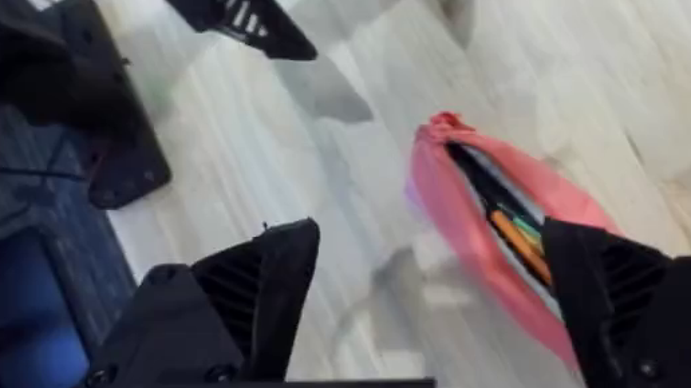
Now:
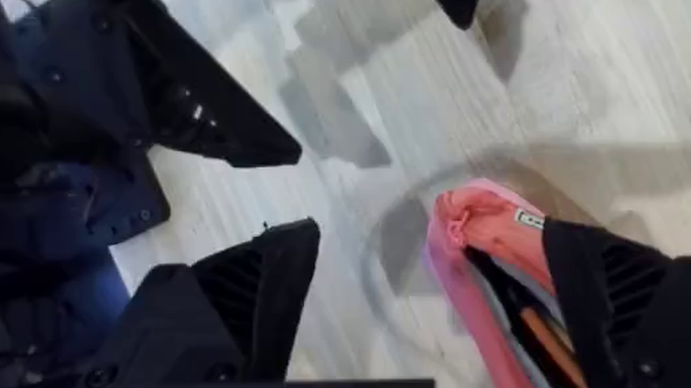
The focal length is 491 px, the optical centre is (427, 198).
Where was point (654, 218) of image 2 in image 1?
[588, 146]
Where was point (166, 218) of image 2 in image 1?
[166, 182]
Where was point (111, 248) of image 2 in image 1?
[110, 213]
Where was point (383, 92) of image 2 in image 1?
[365, 62]
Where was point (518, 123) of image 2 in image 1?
[476, 80]
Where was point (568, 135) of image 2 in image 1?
[516, 87]
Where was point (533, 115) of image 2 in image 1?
[488, 73]
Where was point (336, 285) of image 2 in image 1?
[326, 228]
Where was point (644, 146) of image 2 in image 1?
[575, 91]
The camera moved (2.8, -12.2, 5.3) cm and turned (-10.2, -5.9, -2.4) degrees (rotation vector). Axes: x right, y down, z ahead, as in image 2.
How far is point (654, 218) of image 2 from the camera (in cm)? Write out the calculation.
Match in image 1: (588, 146)
Lens distortion: small
With the camera's turn undone = (588, 146) rotated by (10.2, 5.9, 2.4) degrees = (657, 59)
Parallax in y = 59 − 218 = -159 px
Pixels from centre = 59 − 198 = -139 px
Depth = (focal length × move down − pixels from centre × move ahead) ÷ parallax = (491 × (-12.2) − (-139) × 5.3) ÷ (-159) = (-5990.2 − (-736.7)) ÷ (-159) = -5253.5 ÷ (-159) = 33.0 cm
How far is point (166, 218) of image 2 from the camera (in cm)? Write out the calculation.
Match in image 1: (166, 182)
Lens distortion: small
With the camera's turn undone = (166, 182) rotated by (10.2, 5.9, 2.4) degrees = (225, 86)
Parallax in y = 86 − 218 = -132 px
Pixels from centre = 86 − 198 = -112 px
Depth = (focal length × move down − pixels from centre × move ahead) ÷ parallax = (491 × (-12.2) − (-112) × 5.3) ÷ (-132) = (-5990.2 − (-593.6)) ÷ (-132) = -5396.6 ÷ (-132) = 40.9 cm
